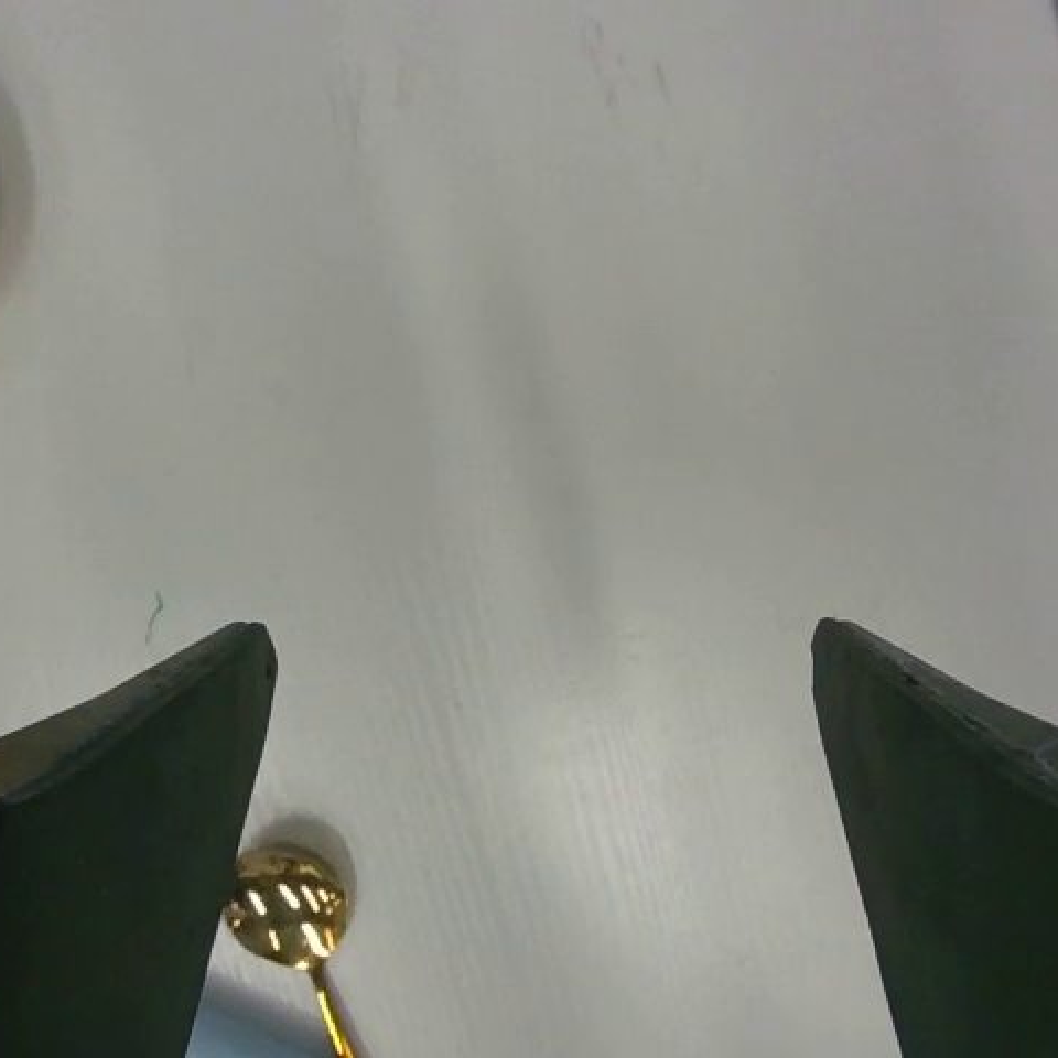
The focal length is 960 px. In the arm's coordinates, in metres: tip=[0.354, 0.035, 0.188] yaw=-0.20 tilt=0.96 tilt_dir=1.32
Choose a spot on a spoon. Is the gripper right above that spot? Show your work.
Spoon: pixel (287, 909)
Going straight down, the gripper lands at: (503, 616)
Offset right in the image ≈ -0.069 m
Offset up in the image ≈ -0.094 m
Image right, in the arm's axes = (cos(yaw), sin(yaw)) = (cos(-0.20), sin(-0.20)) = (0.980, -0.199)
Image up, in the arm's axes = (-sin(yaw), cos(yaw)) = (0.199, 0.980)
Move = offset right * image right + offset up * image up = -0.069 * (0.980, -0.199) + (-0.094) * (0.199, 0.980) = (-0.086, -0.078) m
Target = tip + move = (0.354, 0.035) + (-0.086, -0.078) = (0.268, -0.043) m
Distance to move = sqrt((-0.086)^2 + (-0.078)^2) = 0.116 m
Lined up (within 0.02 m)? 0.116 >= 0.02, so no
